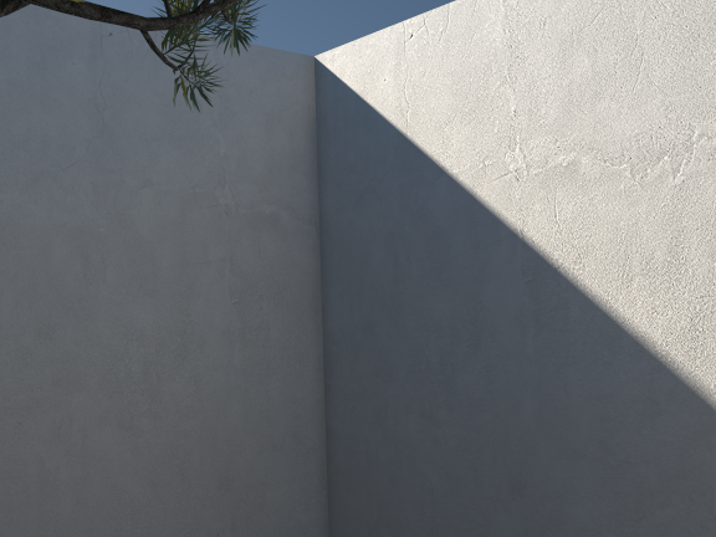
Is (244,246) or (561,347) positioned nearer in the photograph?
(561,347)

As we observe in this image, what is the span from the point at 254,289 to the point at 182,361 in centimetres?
54

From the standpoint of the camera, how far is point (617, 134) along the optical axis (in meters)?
4.31

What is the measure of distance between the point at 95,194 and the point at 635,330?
234cm

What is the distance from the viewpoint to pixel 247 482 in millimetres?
5182

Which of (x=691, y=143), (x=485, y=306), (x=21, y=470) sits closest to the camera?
(x=691, y=143)

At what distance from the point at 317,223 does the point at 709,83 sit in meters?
2.18

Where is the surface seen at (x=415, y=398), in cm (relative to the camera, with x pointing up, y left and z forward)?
(-60, -27, 506)

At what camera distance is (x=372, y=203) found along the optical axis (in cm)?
534

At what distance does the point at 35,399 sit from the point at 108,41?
162 centimetres

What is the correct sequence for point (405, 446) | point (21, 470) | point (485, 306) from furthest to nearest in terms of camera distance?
point (405, 446), point (485, 306), point (21, 470)

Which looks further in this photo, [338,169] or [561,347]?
[338,169]

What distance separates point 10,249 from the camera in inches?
178

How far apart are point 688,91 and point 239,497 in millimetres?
2659

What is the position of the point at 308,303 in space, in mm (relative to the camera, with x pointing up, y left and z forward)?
(-179, 248, 5535)

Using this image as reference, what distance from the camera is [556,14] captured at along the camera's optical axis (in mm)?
4563

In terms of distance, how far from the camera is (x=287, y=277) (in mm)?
5466

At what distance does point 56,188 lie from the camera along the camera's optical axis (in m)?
4.69

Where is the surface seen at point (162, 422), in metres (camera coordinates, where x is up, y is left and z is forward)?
(-0.69, 0.89, 4.90)

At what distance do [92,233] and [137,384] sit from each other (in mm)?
697

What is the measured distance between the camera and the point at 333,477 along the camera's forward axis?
5.46 metres

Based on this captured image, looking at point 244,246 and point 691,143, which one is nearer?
point 691,143

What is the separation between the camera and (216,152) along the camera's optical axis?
5.26 m
